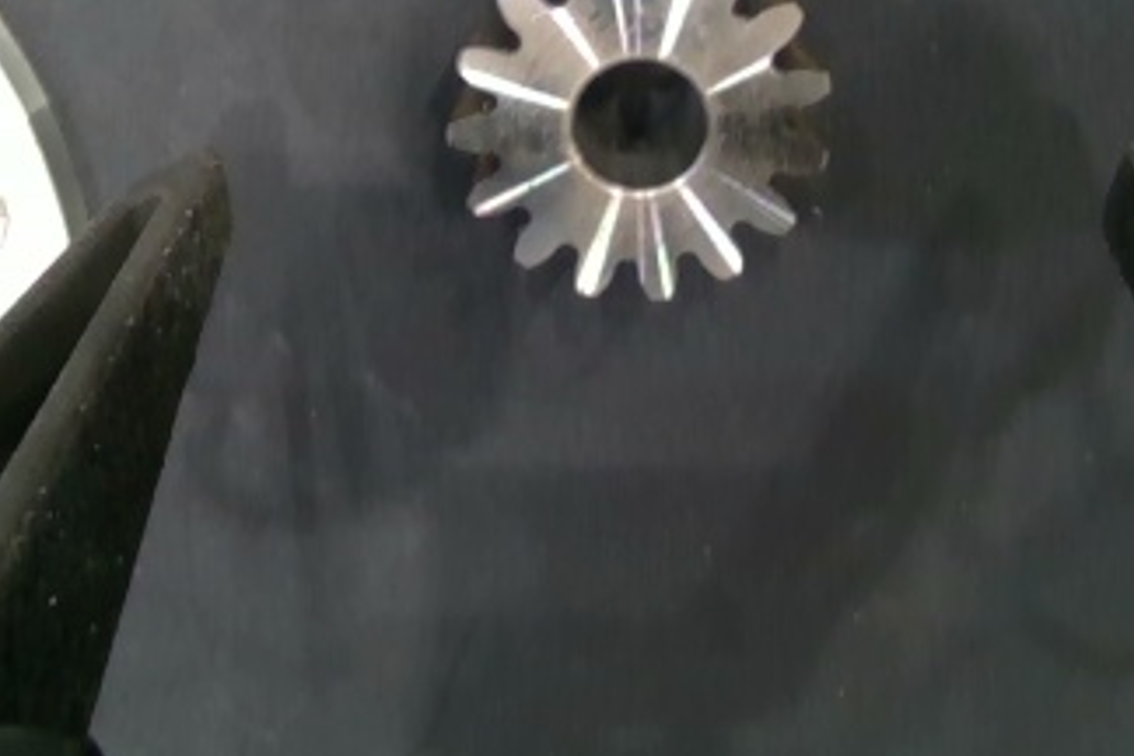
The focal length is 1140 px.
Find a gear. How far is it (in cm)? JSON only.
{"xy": [663, 166], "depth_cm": 13.1}
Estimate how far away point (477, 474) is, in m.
0.168
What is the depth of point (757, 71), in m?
0.121
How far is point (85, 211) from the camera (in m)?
0.153
